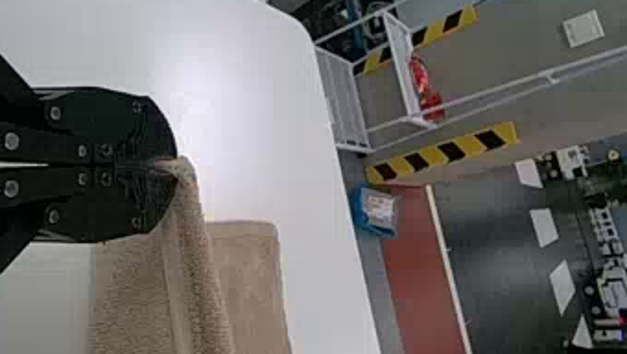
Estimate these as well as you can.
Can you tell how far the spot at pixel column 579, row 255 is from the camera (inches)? 342.7
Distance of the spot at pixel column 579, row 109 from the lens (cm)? 165.7
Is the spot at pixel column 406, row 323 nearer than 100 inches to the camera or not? Yes
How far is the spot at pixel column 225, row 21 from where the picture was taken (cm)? 44.6
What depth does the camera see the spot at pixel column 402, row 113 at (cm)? 214.0
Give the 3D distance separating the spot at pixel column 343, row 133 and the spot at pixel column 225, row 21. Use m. 1.643
